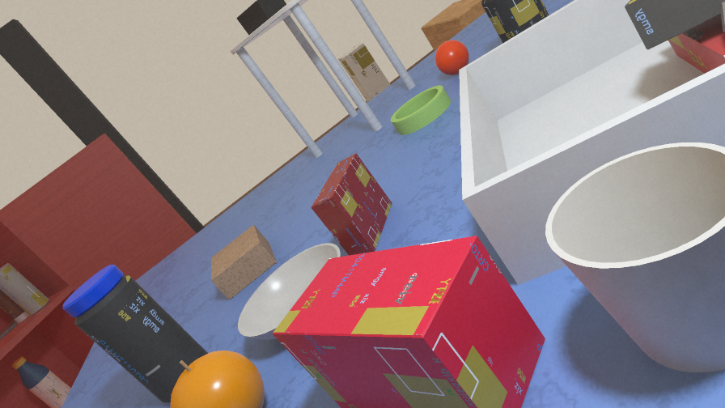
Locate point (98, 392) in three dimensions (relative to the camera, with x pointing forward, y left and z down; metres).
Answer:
(0.663, 0.346, 0.246)

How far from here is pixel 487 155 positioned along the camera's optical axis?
0.413m

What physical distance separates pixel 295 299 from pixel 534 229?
0.280m

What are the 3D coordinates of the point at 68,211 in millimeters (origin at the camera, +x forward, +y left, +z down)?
(1260, 732, 19)

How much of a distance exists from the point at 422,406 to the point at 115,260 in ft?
4.085

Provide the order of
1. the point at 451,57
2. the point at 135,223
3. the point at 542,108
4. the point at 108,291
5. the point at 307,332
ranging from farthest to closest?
the point at 135,223
the point at 451,57
the point at 542,108
the point at 108,291
the point at 307,332

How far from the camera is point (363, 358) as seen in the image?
266mm

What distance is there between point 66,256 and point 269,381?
1.081 m

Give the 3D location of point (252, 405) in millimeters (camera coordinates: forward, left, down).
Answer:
(372, 81, 148)

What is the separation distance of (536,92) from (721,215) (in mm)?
359

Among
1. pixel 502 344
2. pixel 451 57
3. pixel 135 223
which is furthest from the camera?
pixel 135 223

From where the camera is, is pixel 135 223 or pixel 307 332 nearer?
pixel 307 332

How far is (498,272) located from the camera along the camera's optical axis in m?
0.268

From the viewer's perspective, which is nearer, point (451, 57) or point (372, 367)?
point (372, 367)

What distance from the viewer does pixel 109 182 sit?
127.4 cm

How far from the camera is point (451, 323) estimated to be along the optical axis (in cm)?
23.5

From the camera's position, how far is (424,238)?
468 millimetres

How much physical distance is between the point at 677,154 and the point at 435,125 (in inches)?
19.48

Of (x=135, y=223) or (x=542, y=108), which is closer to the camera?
(x=542, y=108)

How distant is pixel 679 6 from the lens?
13.77 inches

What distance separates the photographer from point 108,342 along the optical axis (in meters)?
0.469

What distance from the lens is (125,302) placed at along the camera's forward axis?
18.54 inches
